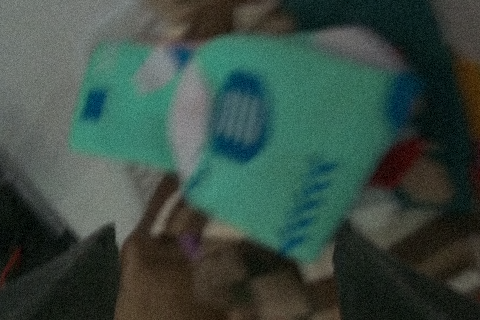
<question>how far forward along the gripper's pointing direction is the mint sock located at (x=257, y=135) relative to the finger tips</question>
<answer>Roughly 8.0cm</answer>
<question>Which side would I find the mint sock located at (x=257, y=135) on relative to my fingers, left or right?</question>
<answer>Right</answer>
